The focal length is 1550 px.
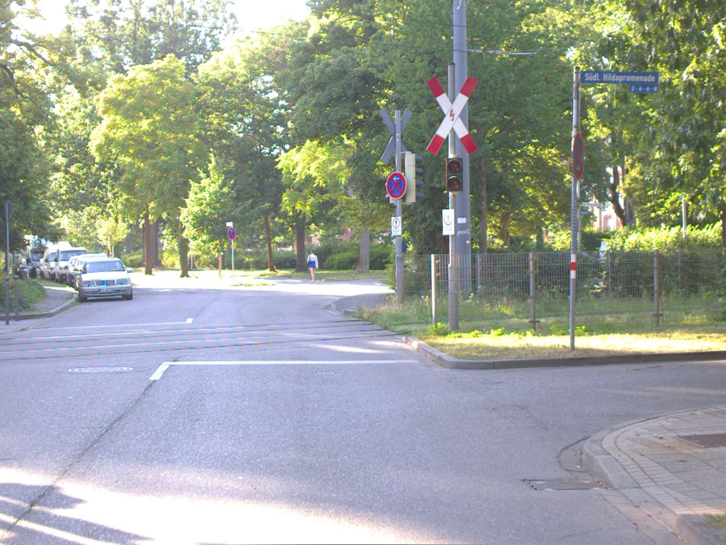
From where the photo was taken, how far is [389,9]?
45601mm

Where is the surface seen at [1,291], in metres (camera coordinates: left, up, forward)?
(8.58, -0.45, 36.74)

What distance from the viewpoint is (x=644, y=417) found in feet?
46.2

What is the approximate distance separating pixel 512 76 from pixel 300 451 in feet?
91.8

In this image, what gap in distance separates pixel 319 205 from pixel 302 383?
61153mm

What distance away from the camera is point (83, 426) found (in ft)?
45.1

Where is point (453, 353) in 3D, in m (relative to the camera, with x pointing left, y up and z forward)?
(-1.23, -1.08, 20.96)

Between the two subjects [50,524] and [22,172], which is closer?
[50,524]

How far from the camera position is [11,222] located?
177 ft

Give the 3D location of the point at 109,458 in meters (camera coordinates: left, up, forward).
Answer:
(1.94, -1.41, 11.85)

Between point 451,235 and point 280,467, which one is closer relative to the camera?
point 280,467

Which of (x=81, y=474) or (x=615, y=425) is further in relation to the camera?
(x=615, y=425)

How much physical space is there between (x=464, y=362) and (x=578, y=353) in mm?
1439

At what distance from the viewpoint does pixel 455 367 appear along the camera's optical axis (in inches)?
762

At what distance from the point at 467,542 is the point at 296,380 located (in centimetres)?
986

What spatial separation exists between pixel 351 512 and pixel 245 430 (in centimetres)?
442

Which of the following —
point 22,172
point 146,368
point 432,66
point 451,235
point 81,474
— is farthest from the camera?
point 22,172

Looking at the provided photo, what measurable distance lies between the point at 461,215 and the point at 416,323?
13046 millimetres

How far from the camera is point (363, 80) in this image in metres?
40.6

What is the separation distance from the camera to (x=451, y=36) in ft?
125

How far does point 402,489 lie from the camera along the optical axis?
402 inches

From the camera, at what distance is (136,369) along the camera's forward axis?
19.6 m

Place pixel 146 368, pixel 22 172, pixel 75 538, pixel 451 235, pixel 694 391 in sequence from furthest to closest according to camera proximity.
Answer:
pixel 22 172 → pixel 451 235 → pixel 146 368 → pixel 694 391 → pixel 75 538
